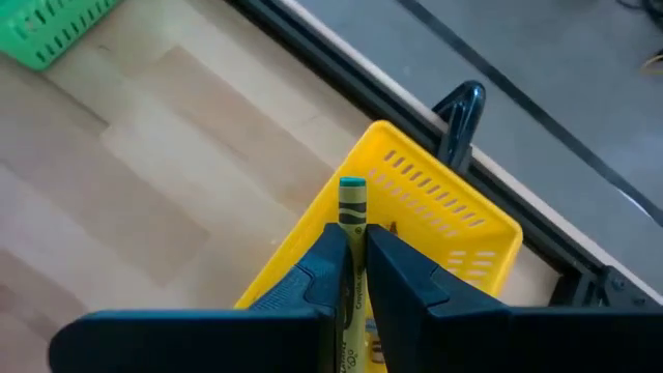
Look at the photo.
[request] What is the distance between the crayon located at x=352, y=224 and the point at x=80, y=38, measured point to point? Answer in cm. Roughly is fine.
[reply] 24 centimeters
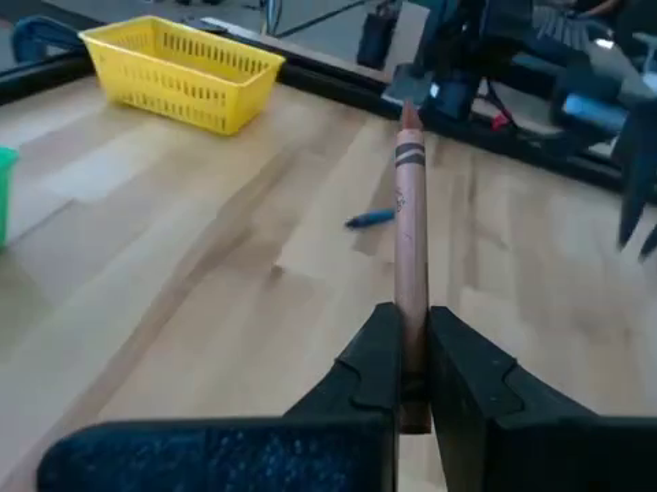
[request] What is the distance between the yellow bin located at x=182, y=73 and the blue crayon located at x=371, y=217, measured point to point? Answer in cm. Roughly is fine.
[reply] 21 centimeters
